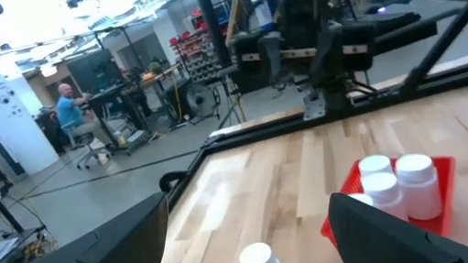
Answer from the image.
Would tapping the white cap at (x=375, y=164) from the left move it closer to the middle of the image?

no

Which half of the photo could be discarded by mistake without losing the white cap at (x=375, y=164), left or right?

left

